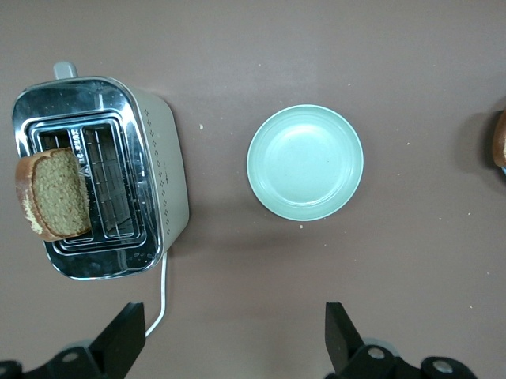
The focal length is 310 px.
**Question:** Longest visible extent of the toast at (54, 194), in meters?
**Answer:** It comes to about 0.102 m.

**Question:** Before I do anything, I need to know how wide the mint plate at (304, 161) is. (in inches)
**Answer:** 7.8 in or so.

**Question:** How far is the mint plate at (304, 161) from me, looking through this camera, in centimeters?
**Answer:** Its depth is about 53.6 cm.

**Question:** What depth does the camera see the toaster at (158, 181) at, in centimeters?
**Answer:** Roughly 38.8 cm.

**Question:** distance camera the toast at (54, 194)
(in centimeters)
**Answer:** Close to 34.5 cm.

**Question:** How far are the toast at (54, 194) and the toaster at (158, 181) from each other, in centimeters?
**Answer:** About 11.5 cm apart.

